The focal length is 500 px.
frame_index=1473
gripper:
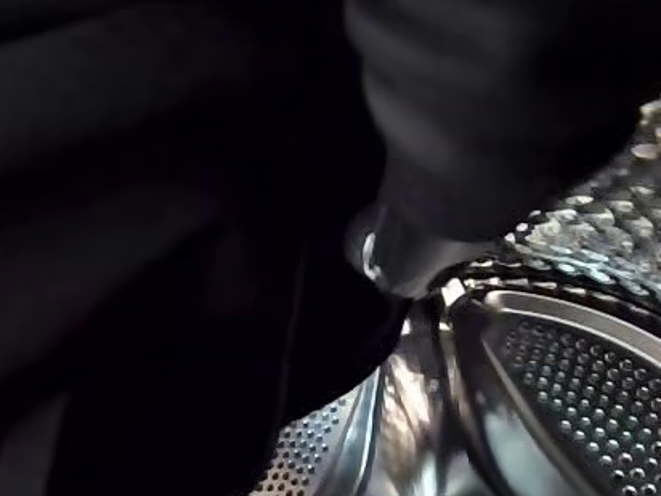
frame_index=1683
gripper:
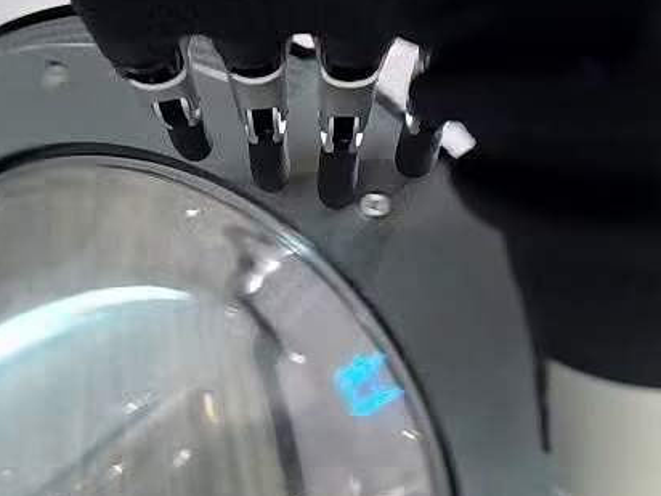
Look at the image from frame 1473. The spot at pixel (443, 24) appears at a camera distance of 64mm.
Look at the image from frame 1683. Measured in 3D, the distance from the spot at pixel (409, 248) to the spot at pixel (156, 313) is 121mm.
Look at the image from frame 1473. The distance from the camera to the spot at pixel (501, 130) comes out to 67mm.
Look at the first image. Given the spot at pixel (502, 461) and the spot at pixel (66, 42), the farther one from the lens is the spot at pixel (502, 461).
